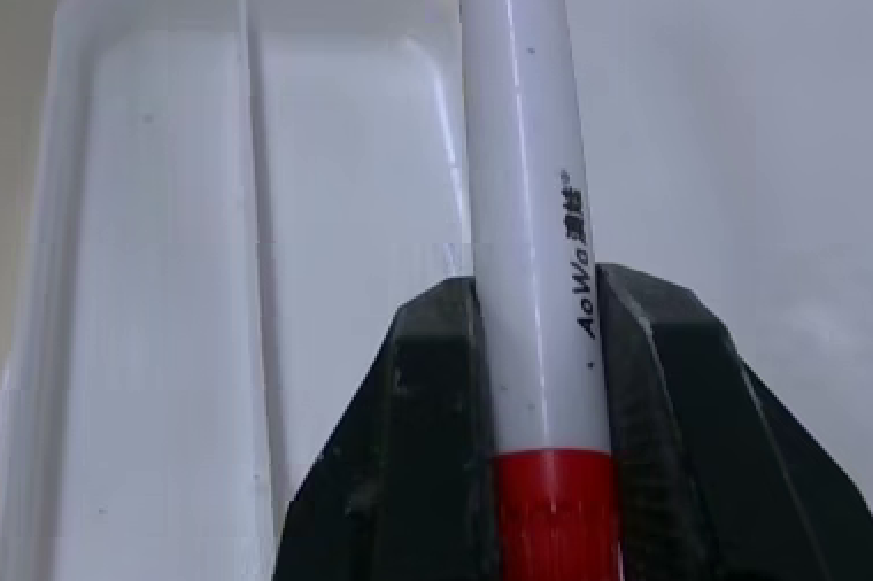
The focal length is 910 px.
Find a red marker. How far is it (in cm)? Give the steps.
Location: (520, 115)
Edge pixels: (477, 277), (593, 269)
Span in pixels = √((593 - 477)² + (277 - 269)²) = 116 px
Physical span ≈ 1.2 cm
Distance = focal length · physical span / span in pixels = 910 · 1.2 / 116 = 9.4 cm
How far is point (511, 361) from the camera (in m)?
0.085
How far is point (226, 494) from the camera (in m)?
0.151
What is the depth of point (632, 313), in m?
0.080
